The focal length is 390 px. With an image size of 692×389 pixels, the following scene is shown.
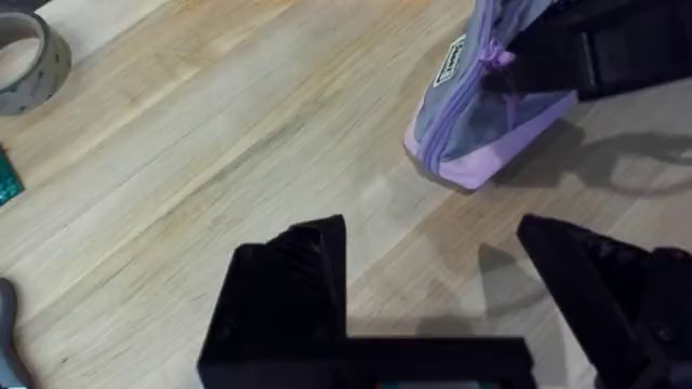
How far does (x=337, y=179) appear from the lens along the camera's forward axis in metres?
0.304

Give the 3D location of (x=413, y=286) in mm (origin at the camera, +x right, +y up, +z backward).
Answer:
(49, -61, -273)

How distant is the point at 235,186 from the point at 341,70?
13.3cm

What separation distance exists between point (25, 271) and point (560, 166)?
0.411 metres

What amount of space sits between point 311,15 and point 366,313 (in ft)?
0.871

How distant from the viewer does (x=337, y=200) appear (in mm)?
298

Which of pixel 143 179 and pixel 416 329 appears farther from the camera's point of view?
pixel 143 179

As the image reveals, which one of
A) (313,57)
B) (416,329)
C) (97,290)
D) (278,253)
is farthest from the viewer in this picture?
(313,57)

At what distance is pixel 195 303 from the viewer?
0.281m

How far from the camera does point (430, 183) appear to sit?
29.7 cm

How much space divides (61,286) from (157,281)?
0.074 metres

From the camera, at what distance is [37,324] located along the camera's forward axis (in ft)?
0.931

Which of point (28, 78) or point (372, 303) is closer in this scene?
point (372, 303)

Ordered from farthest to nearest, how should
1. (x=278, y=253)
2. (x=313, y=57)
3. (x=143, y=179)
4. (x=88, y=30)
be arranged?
(x=88, y=30) > (x=313, y=57) > (x=143, y=179) > (x=278, y=253)

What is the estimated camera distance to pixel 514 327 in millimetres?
259

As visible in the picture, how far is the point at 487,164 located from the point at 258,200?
0.168 meters

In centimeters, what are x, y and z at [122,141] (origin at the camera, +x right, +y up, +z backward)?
(-18.5, 4.8, -33.0)

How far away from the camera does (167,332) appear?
275mm

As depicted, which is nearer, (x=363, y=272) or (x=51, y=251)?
(x=363, y=272)

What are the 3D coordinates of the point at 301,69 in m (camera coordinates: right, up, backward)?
(-0.036, 0.111, -0.340)

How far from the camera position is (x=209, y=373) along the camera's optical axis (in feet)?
0.381

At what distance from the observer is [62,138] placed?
33.5 centimetres

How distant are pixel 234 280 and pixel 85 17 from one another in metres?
0.377
